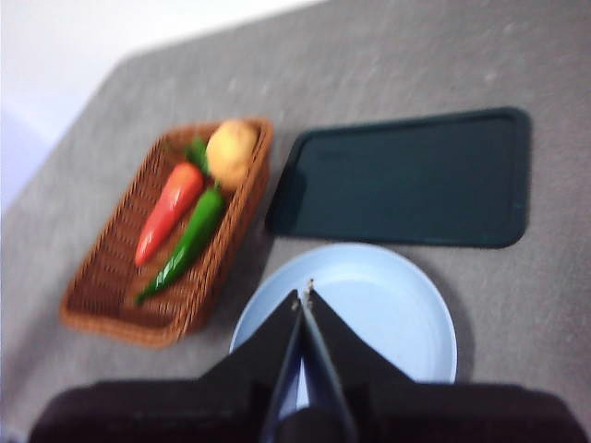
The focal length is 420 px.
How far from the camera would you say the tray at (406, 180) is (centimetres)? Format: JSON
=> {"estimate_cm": 43.0}
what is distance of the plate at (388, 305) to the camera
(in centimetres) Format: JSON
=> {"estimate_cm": 37.3}
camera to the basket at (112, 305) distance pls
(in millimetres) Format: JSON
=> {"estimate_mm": 465}
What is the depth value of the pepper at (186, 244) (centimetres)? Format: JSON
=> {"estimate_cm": 46.2}
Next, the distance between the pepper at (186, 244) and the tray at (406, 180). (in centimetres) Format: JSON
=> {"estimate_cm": 24.8}
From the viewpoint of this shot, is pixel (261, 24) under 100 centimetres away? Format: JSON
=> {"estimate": true}
